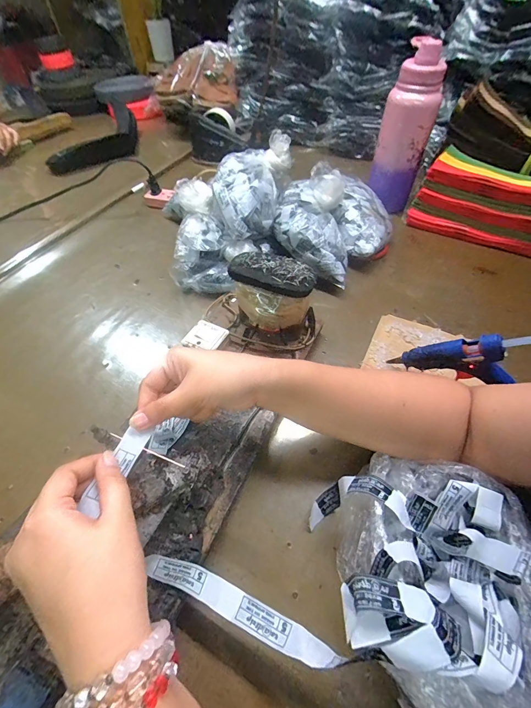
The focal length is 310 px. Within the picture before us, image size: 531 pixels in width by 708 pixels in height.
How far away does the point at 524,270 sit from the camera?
0.564 meters

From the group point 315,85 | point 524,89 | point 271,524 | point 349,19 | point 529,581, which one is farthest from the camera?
point 315,85

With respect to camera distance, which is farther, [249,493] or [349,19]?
[349,19]

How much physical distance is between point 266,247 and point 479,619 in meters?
0.510

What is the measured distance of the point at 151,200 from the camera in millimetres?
706

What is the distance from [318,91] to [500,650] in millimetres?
1046

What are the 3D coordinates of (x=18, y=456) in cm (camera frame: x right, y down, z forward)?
(-29.1, 12.1, 37.0)

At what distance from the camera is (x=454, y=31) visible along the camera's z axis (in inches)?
23.28

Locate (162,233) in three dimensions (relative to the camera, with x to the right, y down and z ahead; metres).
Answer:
(-0.212, -0.246, 0.644)

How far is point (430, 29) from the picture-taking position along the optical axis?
0.606 metres

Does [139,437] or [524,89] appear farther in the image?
[524,89]

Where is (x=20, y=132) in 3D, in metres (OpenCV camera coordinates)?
(-0.751, -0.677, 0.959)

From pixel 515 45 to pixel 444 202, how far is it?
0.251 metres

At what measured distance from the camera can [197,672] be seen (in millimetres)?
251

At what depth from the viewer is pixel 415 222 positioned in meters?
0.635

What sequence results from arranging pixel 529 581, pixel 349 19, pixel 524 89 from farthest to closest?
pixel 349 19, pixel 524 89, pixel 529 581

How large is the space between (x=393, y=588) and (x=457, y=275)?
0.526 metres

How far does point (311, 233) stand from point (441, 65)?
32.6cm

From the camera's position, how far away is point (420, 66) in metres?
0.495

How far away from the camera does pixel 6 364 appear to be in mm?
445

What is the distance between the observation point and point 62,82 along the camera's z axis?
1.172 m

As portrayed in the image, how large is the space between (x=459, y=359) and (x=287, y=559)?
0.279 metres

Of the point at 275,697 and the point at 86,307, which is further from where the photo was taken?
the point at 86,307
